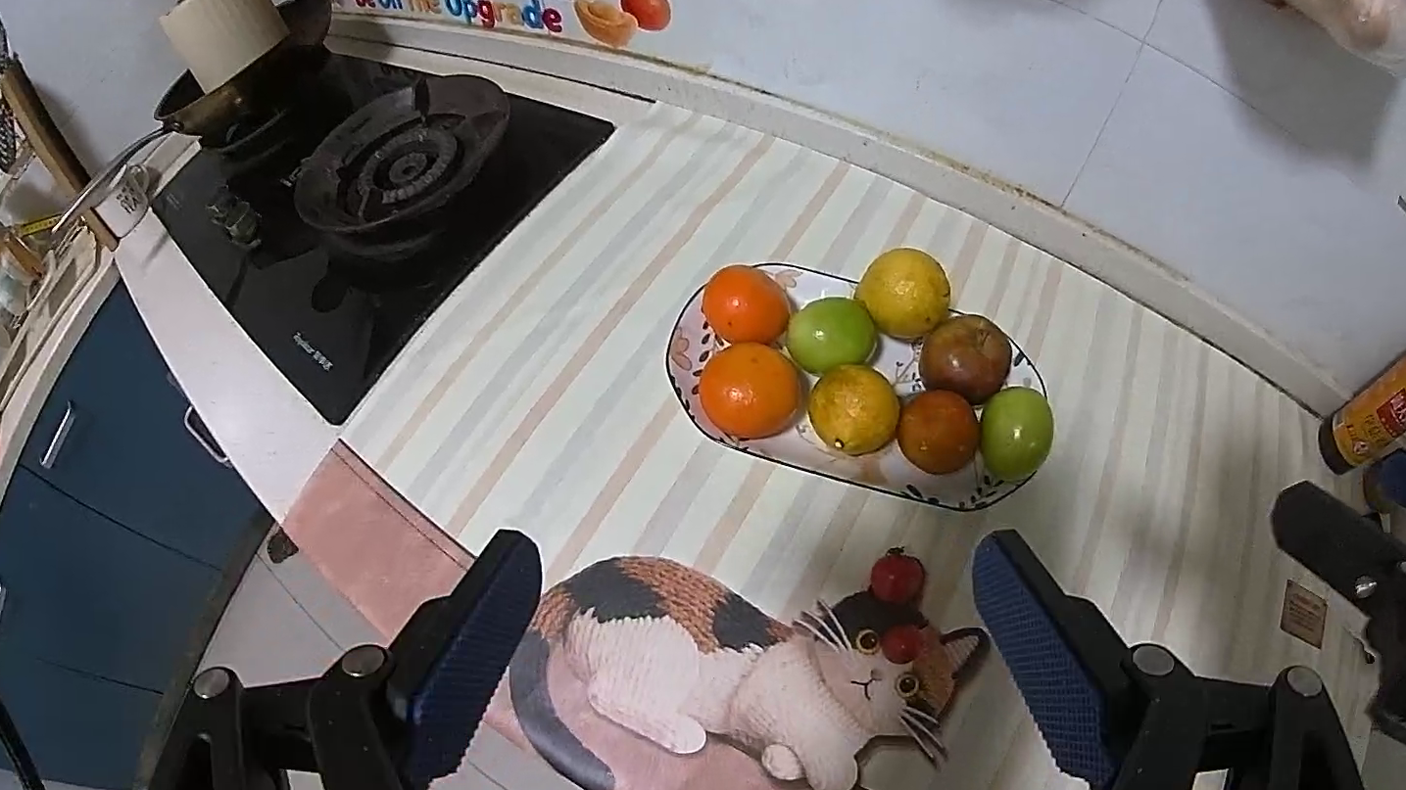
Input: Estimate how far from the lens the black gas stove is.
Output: 496 mm
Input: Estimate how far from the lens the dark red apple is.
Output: 380 mm
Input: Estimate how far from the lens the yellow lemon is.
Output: 389 mm
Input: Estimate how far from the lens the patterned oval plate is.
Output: 371 mm
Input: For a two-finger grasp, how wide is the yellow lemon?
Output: 60 mm
